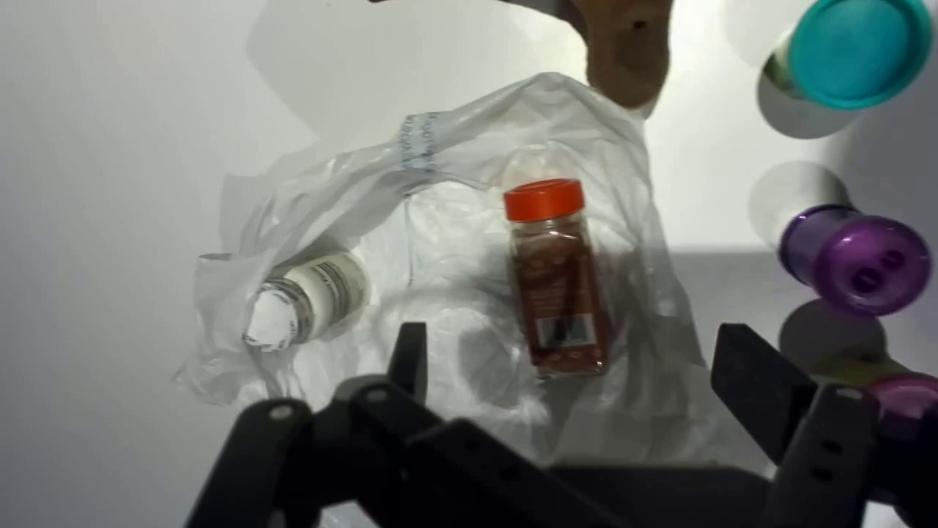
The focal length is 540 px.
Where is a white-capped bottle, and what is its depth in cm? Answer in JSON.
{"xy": [326, 289], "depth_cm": 30.9}
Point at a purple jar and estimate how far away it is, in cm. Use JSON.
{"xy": [854, 259], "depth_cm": 23.8}
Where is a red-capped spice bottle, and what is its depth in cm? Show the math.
Pixel: (560, 293)
Opposite edges: (536, 182), (575, 374)
Apparent size = sqrt((575 - 536)^2 + (374 - 182)^2) = 196 px
Real size ≈ 10.8 cm
Distance from the camera = focal length * real size / apparent size = 540 * 10.8 / 196 = 29.8 cm
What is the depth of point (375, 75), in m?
0.33
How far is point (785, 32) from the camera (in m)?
0.27
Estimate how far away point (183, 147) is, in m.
0.38
